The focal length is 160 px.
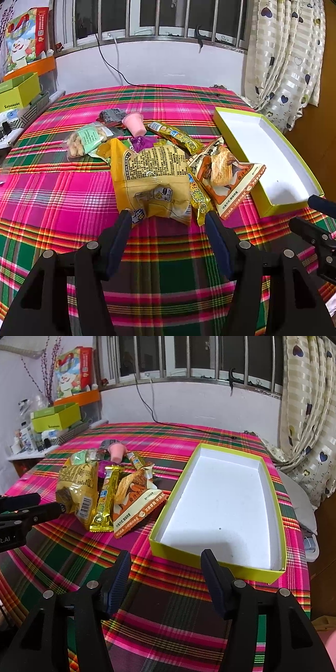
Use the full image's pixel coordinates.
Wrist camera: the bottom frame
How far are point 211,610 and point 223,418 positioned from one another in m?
0.808

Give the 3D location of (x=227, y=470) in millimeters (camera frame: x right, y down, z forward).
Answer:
(129, -75, 320)

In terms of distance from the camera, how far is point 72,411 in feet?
1.880

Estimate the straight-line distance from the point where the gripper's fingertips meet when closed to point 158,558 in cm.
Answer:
5.7

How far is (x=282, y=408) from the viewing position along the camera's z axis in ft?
1.599

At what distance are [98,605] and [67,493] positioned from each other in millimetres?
186

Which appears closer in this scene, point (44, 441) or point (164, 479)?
point (164, 479)

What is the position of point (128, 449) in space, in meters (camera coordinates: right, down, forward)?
(-0.110, -0.156, 0.419)

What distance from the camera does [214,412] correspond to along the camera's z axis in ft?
2.235

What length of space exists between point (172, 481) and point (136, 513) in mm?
125

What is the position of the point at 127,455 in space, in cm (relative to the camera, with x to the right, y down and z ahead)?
(-9.6, -11.6, 35.6)

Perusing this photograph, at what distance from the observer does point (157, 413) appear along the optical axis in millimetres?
776

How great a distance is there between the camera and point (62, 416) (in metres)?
0.527

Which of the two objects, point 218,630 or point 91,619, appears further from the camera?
point 218,630

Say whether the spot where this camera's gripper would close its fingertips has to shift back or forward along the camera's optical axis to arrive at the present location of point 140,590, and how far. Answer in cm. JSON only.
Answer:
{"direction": "forward", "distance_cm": 2.3}

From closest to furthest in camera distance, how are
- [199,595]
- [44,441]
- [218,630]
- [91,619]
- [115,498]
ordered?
[91,619] → [218,630] → [199,595] → [115,498] → [44,441]

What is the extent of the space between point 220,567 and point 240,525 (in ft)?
0.457

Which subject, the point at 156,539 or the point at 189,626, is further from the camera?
the point at 156,539

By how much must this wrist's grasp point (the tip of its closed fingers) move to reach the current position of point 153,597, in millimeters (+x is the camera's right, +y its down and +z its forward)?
(-13, 54, 17)

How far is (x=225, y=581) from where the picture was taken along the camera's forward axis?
0.247 feet

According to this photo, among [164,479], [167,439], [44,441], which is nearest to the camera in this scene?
[164,479]

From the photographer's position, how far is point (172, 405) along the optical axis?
0.724 metres

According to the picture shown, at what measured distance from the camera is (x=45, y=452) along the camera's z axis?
0.537 m

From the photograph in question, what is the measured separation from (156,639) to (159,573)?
0.075m

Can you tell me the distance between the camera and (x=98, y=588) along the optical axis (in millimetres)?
67

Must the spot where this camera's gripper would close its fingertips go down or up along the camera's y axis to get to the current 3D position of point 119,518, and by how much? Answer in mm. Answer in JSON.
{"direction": "up", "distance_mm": 24}

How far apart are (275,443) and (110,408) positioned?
0.978m
